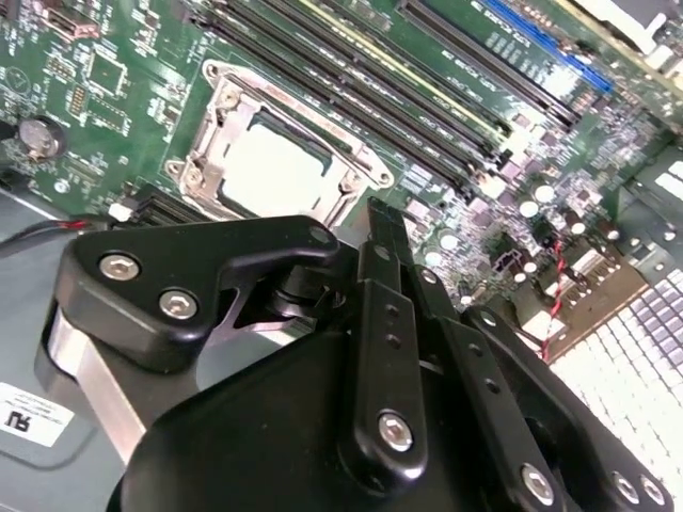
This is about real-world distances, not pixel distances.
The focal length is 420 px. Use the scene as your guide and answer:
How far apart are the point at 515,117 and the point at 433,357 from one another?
5.32 inches

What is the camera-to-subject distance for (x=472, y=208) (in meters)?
0.211

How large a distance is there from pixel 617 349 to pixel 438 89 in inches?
5.40

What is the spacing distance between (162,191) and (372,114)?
4.72 inches

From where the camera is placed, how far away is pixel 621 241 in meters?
0.201

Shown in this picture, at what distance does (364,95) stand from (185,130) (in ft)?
0.297

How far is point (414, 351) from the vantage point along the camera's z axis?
85 mm

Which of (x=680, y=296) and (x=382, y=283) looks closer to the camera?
(x=382, y=283)

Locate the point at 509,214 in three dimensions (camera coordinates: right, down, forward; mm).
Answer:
(84, -19, 210)

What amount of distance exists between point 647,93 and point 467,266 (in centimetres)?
11.4

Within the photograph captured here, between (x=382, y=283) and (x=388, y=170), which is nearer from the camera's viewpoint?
(x=382, y=283)

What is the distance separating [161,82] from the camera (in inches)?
7.80

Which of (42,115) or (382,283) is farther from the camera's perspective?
(42,115)

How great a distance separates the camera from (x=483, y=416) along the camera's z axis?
74mm

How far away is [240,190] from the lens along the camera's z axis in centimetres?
21.2

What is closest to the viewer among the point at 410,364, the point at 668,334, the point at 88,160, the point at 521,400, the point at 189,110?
the point at 410,364

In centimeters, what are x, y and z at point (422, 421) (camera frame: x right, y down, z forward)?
(1.3, 2.7, 6.8)

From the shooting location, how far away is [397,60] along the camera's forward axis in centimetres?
17.9

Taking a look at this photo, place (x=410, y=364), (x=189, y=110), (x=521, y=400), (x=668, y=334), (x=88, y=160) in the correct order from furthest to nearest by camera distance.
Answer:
(x=88, y=160) > (x=189, y=110) > (x=668, y=334) > (x=521, y=400) > (x=410, y=364)

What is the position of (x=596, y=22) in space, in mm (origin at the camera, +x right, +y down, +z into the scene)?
(66, -60, 109)

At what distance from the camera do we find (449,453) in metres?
0.073

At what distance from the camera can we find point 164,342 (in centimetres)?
6.9
